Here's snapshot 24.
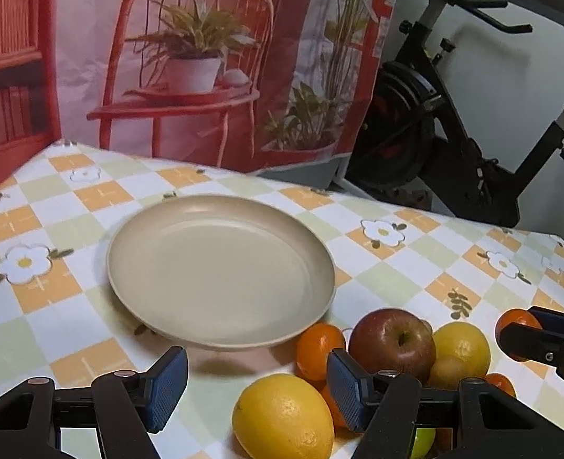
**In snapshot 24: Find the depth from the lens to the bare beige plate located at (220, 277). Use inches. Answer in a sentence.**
The z-distance from the camera to the bare beige plate located at (220, 277) is 13.5 inches.

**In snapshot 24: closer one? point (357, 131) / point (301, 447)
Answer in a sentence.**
Point (357, 131) and point (301, 447) differ in depth, and the closer of them is point (301, 447).

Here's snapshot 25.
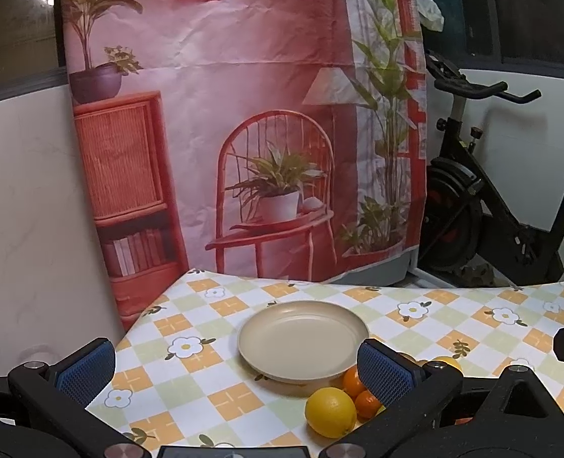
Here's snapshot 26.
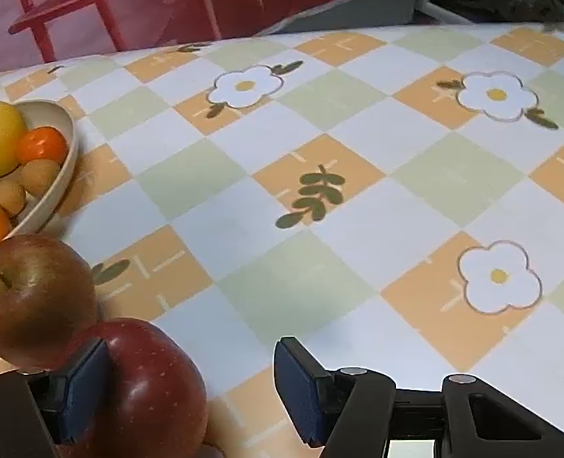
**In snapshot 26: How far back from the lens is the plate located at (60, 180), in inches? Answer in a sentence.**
The plate located at (60, 180) lies at roughly 11.3 inches from the camera.

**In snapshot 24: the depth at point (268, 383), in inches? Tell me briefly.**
The camera is separated from point (268, 383) by 8.4 inches.

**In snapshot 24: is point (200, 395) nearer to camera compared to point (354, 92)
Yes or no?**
Yes.

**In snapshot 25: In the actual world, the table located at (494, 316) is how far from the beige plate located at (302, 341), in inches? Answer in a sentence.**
As the crow flies, the table located at (494, 316) to the beige plate located at (302, 341) is 14.1 inches.

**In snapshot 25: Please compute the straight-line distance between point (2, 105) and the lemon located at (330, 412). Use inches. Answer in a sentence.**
Going straight from point (2, 105) to the lemon located at (330, 412) covers 46.1 inches.

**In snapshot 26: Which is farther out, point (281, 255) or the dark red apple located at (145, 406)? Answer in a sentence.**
Between point (281, 255) and the dark red apple located at (145, 406), the object deeper in the scene is point (281, 255).

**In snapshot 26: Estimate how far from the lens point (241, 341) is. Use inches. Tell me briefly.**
From the lens, point (241, 341) is about 8.7 inches away.

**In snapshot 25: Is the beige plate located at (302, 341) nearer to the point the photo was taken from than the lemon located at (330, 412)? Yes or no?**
No.

